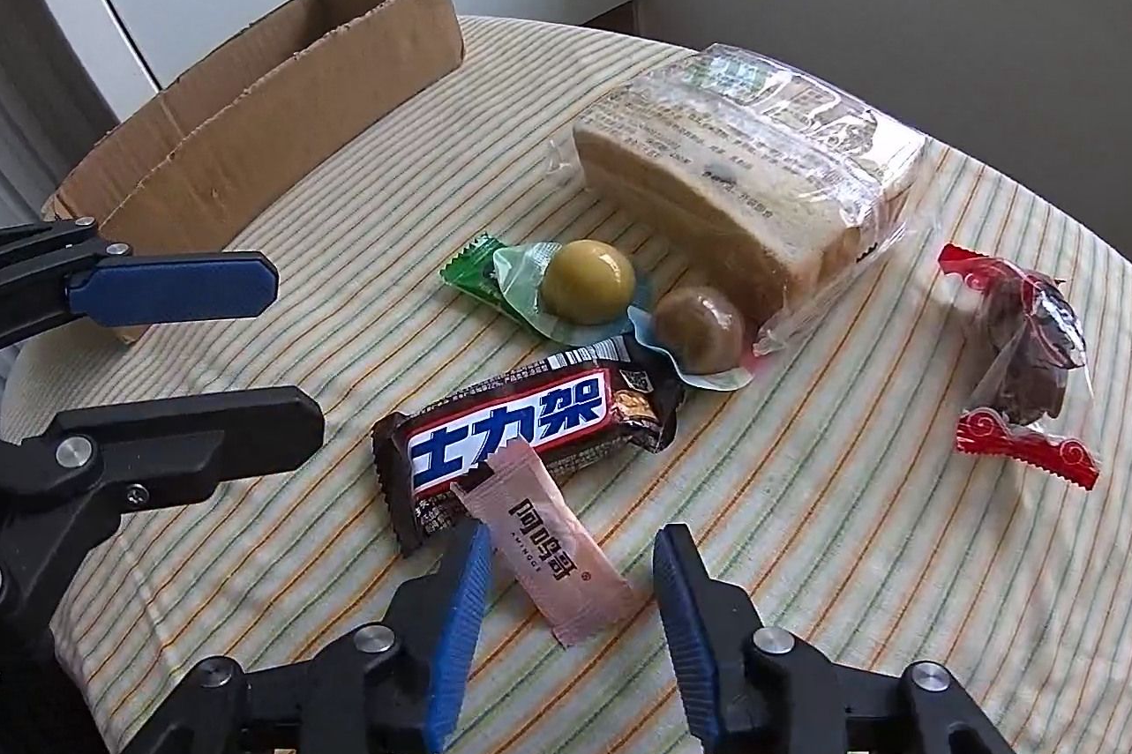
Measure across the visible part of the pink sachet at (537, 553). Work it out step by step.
Physical span ≈ 2.0 cm
Opposite edges: (513, 572), (579, 521)
Span in the image = √((579 - 513)² + (572 - 521)²) = 83 px
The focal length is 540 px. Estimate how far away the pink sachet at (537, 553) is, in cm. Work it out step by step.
Depth = focal length · physical span / span in the image = 540 · 2.0 / 83 = 13.0 cm
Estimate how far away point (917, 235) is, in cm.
16.3
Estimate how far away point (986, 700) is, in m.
0.091
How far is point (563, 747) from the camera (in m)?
0.106
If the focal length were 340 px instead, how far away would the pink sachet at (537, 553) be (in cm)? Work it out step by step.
Depth = focal length · physical span / span in the image = 340 · 2.0 / 83 = 8.2 cm
